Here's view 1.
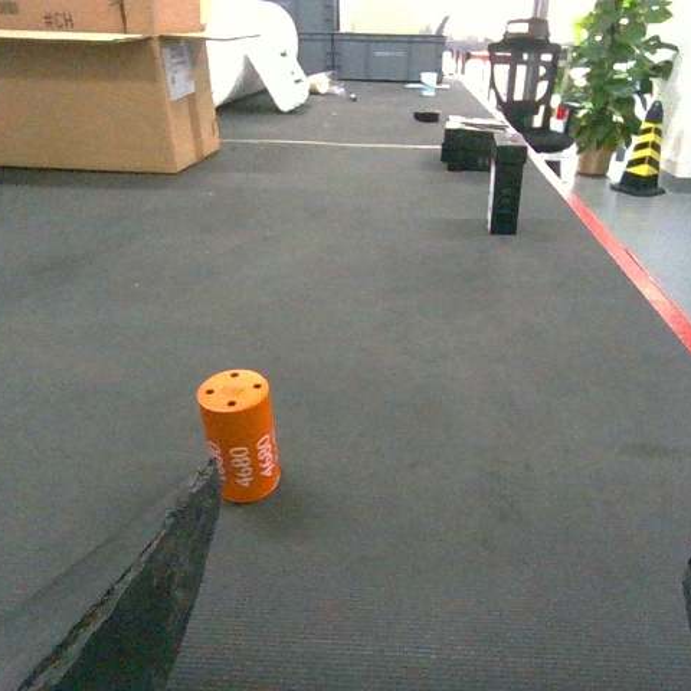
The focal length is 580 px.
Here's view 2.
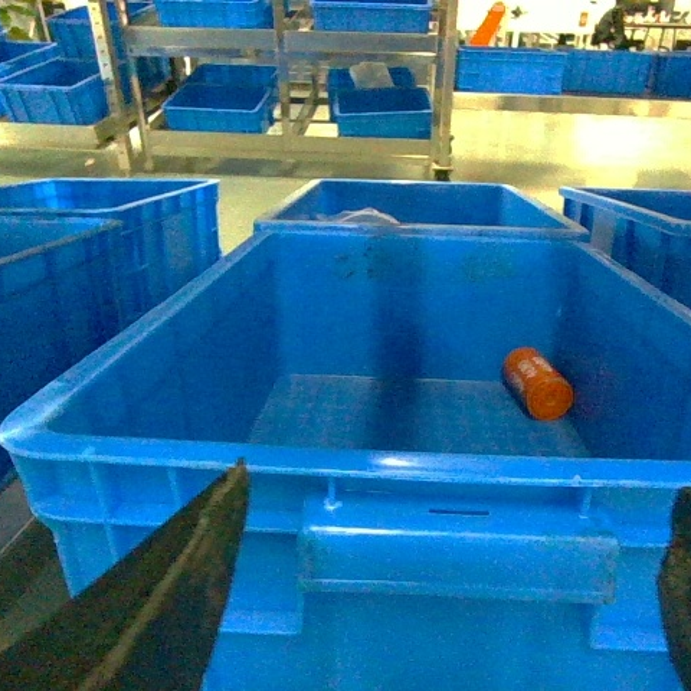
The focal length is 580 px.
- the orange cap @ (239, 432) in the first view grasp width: 4.2 centimeters.
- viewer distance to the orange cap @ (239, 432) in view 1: 35.8 centimeters.
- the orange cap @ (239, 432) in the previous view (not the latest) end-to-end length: 9.0 centimeters.
